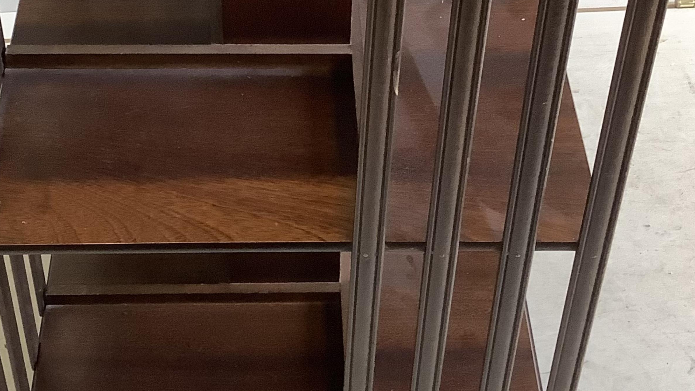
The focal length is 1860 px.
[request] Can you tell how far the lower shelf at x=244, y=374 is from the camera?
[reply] Approximately 1.55 meters
